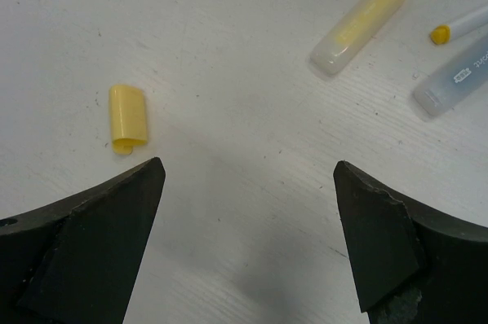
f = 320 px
the yellow cap near 439,35 lateral position vs fingertips (inches; count right as positive)	5.0
